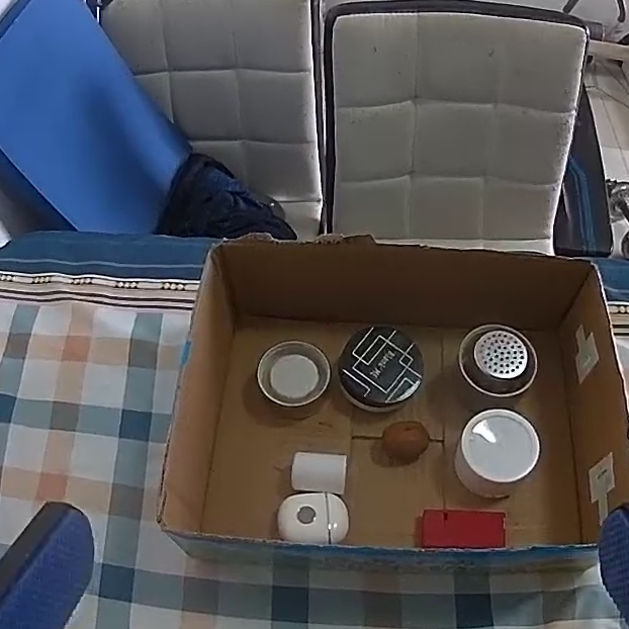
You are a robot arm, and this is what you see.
Across, is the perforated-lid tin at pixel <499, 359> bigger than 3.6 cm?
Options: No | Yes
-> Yes
What width must the gripper clear to close on the small metal tin at pixel <291, 374>?
Options: 10 cm | 7 cm | 17 cm
-> 7 cm
Looking at the black patterned round tin at pixel <382, 364>, how wide is it?
Options: 2 cm | 8 cm | 4 cm
-> 8 cm
What's the camera depth reading for the white round jar?
Options: 17 cm | 10 cm | 49 cm | 29 cm
-> 49 cm
Please estimate how far the cardboard box at pixel <598, 387> lies from the blue mat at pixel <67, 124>.
Options: 140 cm | 75 cm
-> 75 cm
